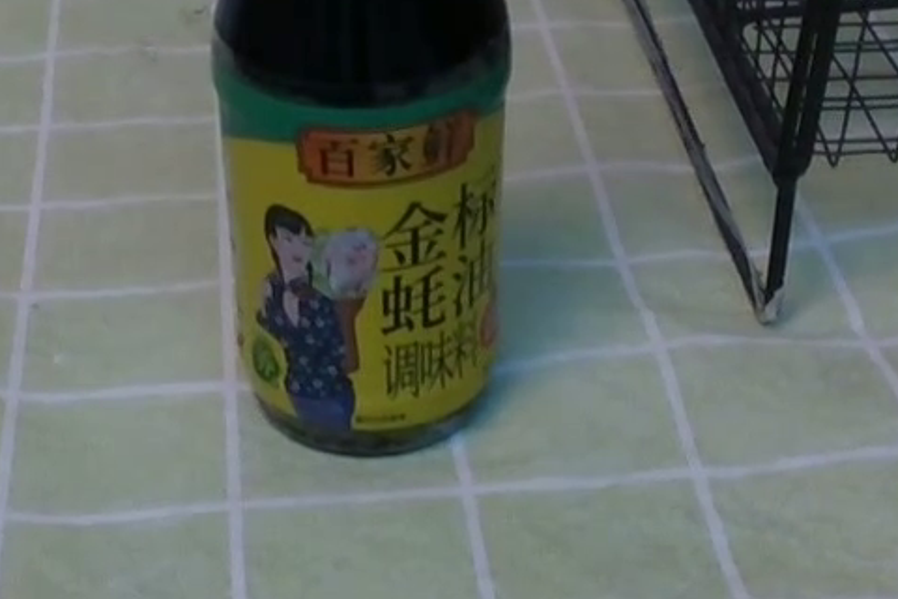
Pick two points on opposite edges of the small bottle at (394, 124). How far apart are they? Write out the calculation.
Actual span ≈ 5.3 cm
Edge pixels: (221, 124), (502, 124)
Span in the image = 502 − 221 = 281 px
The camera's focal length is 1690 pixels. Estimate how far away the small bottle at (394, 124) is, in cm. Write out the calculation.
Distance = focal length × actual span ÷ span in the image = 1690 × 5.3 ÷ 281 = 31.9 cm
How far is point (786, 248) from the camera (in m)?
0.393
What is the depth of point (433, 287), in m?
0.337
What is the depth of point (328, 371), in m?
0.351
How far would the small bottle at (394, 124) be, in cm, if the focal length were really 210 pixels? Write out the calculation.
Distance = focal length × actual span ÷ span in the image = 210 × 5.3 ÷ 281 = 4.0 cm
